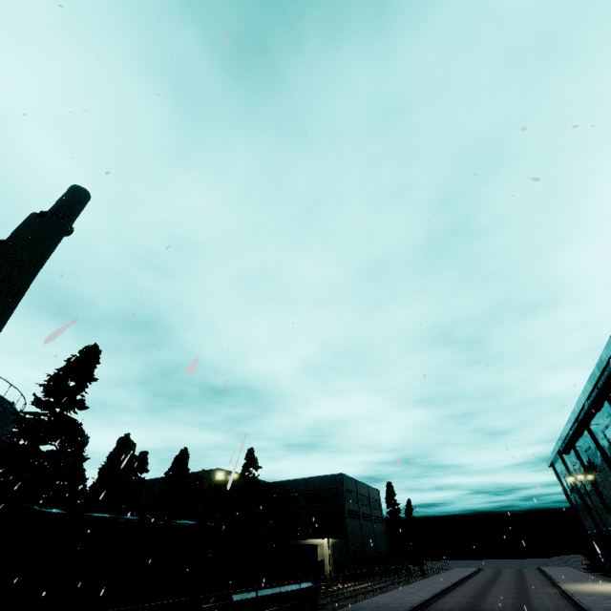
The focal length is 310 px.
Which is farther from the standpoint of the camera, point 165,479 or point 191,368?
point 165,479

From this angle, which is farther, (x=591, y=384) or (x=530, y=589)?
(x=530, y=589)

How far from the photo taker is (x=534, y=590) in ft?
109

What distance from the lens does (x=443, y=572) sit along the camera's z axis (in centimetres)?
6228

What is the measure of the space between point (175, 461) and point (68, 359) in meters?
25.2

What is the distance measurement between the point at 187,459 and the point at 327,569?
25.5 m

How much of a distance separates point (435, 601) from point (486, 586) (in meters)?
16.3

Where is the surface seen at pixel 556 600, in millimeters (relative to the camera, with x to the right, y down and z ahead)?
(22148, 26030, 27000)

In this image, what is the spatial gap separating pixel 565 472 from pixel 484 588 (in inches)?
1085

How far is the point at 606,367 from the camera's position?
84.7 feet

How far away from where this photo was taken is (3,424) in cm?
2441

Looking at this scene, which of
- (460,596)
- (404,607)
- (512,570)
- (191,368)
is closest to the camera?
(191,368)

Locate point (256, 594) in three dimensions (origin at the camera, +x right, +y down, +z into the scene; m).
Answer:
(-2.87, 16.85, 17.83)

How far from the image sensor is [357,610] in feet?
77.0

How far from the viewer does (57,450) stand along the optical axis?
66.4 feet

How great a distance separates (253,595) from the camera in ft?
62.4

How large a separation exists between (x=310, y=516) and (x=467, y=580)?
83.9 ft

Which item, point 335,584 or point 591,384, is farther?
point 335,584

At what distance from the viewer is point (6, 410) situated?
24.4 metres

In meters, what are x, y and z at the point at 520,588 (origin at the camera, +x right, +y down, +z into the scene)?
(24.80, 32.60, 35.19)

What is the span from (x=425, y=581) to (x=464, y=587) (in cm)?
702

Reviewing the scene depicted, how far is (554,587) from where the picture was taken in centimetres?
3503

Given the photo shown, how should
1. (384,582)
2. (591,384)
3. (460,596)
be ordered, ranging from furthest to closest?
1. (384,582)
2. (460,596)
3. (591,384)
